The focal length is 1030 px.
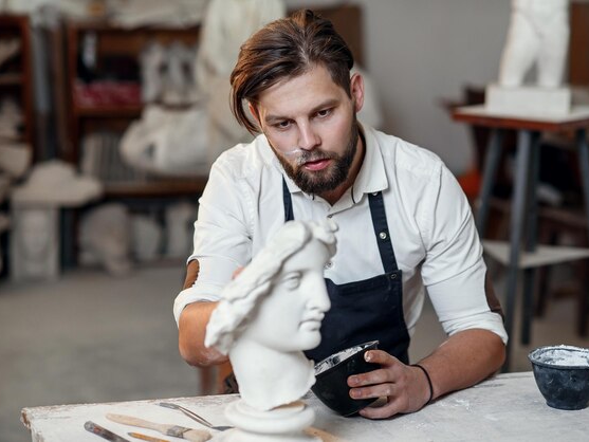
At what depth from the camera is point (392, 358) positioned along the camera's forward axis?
206 cm

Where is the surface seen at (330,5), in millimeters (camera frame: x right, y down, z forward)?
(250, -1498, 7169)

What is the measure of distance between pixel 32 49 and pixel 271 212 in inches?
186

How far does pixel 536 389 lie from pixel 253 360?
2.38ft

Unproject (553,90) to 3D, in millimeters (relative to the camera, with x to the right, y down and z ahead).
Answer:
(934, -471, 3702)

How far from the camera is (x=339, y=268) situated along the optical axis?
2.41 meters

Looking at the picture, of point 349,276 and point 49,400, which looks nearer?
point 349,276

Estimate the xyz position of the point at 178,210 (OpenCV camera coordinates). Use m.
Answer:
(-0.76, -0.07, 6.72)

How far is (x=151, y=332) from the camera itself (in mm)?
5306

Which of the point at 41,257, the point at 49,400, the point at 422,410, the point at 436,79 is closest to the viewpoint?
the point at 422,410

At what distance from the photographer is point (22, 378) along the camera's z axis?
4.62 meters

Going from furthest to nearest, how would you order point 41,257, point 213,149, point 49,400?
point 41,257 > point 213,149 > point 49,400

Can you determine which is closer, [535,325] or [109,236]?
[535,325]

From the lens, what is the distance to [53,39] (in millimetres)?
6503

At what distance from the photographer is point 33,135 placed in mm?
6618

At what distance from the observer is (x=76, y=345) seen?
5.08 meters

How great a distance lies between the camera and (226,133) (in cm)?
519

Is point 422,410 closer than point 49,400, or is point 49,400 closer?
point 422,410

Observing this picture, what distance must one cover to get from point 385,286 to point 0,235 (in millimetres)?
4511

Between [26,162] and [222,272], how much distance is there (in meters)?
4.26

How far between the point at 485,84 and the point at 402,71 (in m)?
0.66

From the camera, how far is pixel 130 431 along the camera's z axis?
1914 mm

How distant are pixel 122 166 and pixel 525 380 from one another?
4.78 m
